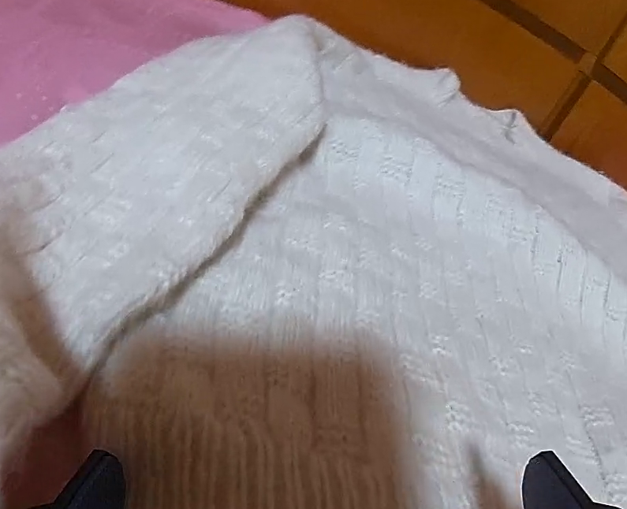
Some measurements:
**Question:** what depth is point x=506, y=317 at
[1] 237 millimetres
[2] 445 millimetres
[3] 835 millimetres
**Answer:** [1] 237 millimetres

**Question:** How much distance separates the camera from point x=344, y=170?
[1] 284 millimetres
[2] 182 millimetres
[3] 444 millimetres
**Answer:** [1] 284 millimetres

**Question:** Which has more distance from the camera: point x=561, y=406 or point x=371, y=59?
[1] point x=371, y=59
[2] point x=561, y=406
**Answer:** [1] point x=371, y=59

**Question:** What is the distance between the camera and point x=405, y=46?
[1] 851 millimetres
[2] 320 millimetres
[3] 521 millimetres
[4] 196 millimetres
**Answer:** [3] 521 millimetres

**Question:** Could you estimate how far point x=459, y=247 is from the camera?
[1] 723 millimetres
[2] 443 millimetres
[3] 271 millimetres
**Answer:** [3] 271 millimetres

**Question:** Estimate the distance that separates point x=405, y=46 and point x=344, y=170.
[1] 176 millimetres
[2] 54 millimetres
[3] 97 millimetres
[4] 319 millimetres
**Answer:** [4] 319 millimetres

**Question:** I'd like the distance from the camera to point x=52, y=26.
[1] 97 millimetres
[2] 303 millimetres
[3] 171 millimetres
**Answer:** [2] 303 millimetres

